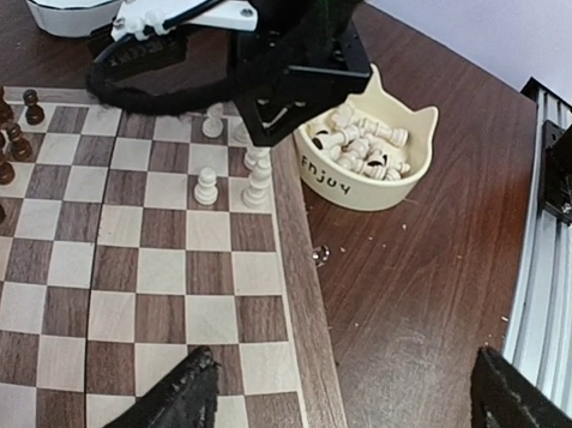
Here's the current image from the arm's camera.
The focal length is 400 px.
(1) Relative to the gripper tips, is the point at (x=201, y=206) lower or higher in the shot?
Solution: higher
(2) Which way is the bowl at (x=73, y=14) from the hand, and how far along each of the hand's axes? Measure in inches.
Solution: left 10.9, up 3.4 and forward 11.7
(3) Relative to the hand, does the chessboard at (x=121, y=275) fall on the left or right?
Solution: left
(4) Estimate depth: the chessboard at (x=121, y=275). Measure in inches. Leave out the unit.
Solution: 8.3
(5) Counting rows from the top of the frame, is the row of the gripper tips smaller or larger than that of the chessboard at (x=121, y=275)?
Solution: larger
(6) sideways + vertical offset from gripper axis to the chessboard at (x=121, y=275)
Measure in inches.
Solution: left 5.2 and down 2.4
